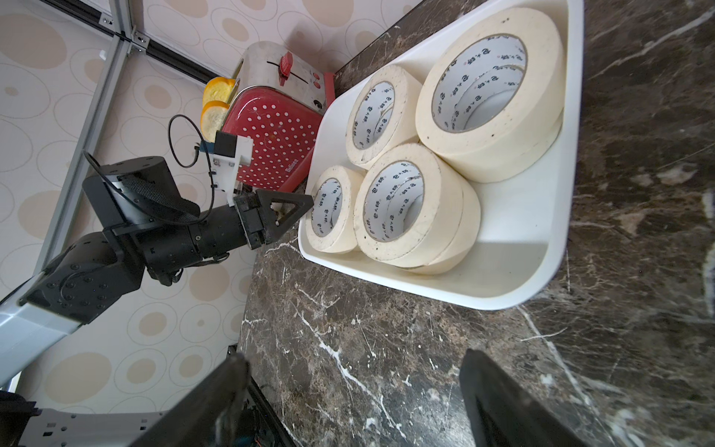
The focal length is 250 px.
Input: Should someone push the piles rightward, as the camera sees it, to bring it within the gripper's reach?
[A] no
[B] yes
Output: A
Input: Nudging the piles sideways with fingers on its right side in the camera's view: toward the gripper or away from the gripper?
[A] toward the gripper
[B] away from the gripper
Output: A
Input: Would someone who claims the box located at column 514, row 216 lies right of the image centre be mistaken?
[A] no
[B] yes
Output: A
